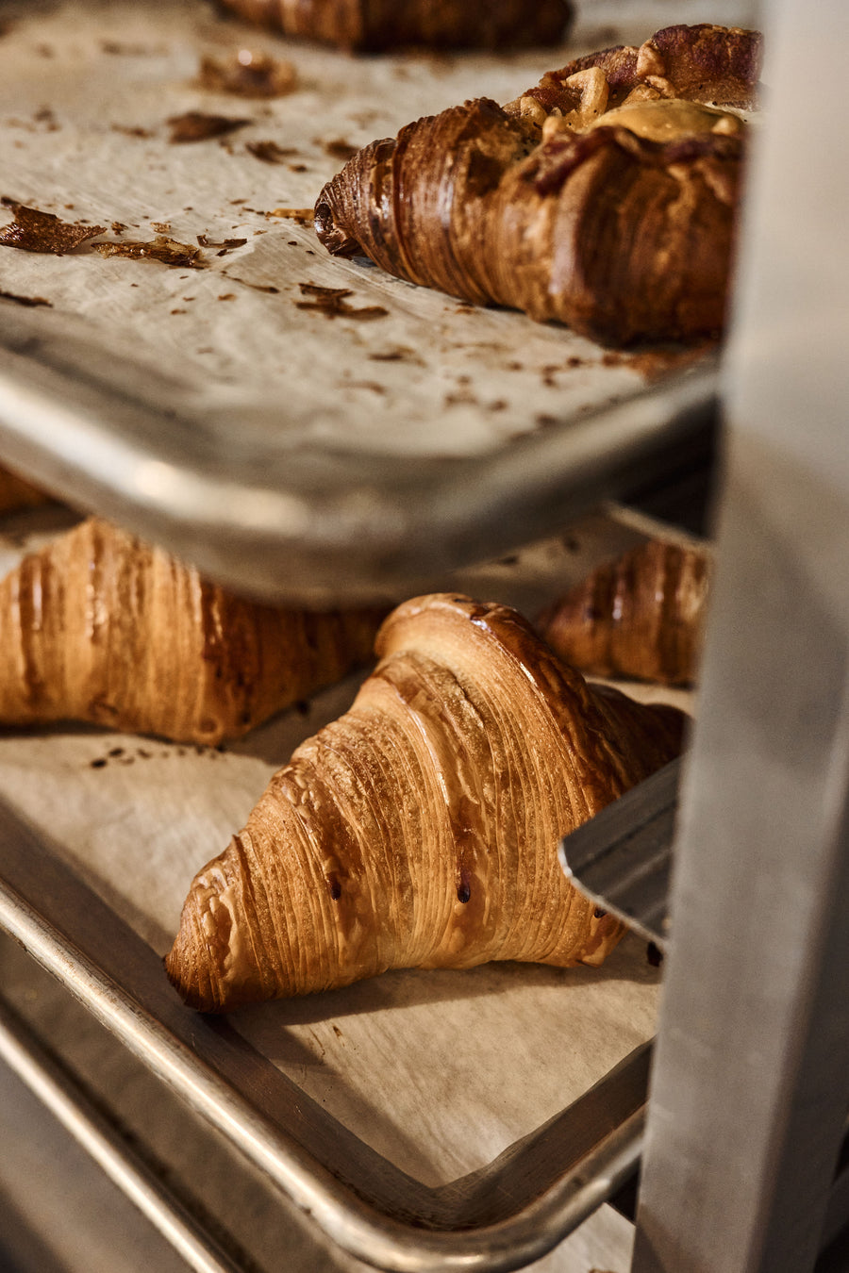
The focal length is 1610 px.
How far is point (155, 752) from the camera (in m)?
0.55
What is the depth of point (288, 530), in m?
0.25
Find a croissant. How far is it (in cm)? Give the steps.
Position in the image: (422, 818)
Endpoints: (185, 995), (612, 693)
Span in the image = √((612 − 185)² + (995 − 693)²) = 523 px
Physical span ≈ 14.0 cm
Depth = focal length × physical span ÷ span in the image = 1610 × 14.0 ÷ 523 = 43.1 cm
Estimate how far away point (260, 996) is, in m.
0.43
